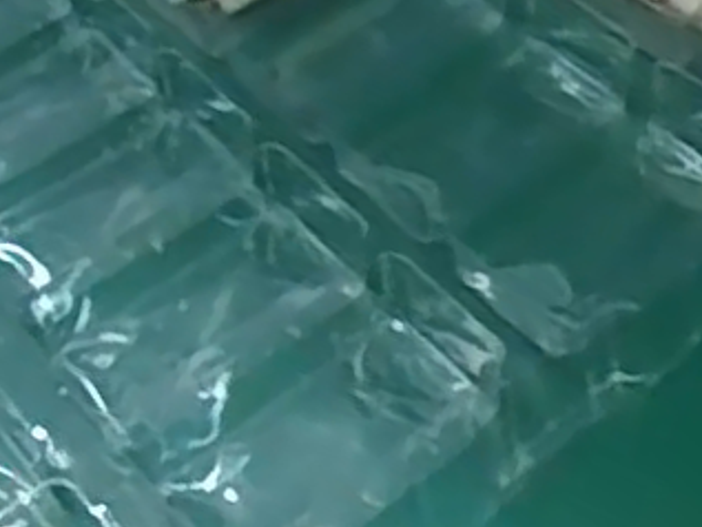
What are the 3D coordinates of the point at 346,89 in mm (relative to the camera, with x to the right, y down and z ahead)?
(-1, -52, 407)

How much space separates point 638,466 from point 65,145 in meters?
0.187

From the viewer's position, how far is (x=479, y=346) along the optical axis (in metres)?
0.347

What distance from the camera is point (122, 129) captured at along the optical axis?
15.83 inches

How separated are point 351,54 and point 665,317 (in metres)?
0.132

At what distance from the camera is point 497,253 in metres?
0.367

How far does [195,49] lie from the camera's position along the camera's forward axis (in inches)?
15.91

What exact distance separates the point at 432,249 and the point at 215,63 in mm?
91

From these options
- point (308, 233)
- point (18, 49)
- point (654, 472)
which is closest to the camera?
point (654, 472)

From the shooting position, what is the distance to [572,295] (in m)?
0.356

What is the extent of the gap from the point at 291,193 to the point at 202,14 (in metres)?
0.078

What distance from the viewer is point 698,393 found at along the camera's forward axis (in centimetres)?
33.8

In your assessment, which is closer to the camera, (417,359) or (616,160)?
(417,359)

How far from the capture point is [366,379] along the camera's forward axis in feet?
1.137

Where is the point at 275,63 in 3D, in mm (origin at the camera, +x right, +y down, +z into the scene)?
(-23, -60, 413)

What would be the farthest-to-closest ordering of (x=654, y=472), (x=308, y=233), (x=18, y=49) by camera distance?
(x=18, y=49) → (x=308, y=233) → (x=654, y=472)

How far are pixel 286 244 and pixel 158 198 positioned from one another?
40 millimetres

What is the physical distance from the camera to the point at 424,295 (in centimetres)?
35.8

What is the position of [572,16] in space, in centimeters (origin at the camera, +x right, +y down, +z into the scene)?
(6.6, -7.4, 40.5)

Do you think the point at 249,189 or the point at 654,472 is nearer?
the point at 654,472

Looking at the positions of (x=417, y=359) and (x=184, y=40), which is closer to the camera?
(x=417, y=359)

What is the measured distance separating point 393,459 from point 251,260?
7.2cm

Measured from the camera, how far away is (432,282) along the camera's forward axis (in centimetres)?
36.0
